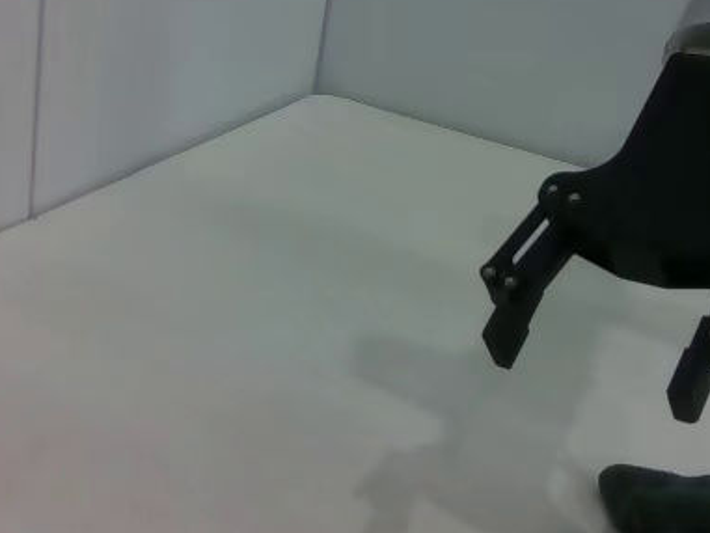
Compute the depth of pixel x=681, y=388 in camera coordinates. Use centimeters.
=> 41.7
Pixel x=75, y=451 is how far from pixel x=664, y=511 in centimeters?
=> 24.9
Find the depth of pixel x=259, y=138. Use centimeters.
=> 86.4
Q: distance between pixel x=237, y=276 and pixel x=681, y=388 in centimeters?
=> 30.7
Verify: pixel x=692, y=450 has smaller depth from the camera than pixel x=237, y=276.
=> Yes
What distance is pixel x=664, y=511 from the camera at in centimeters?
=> 48.0
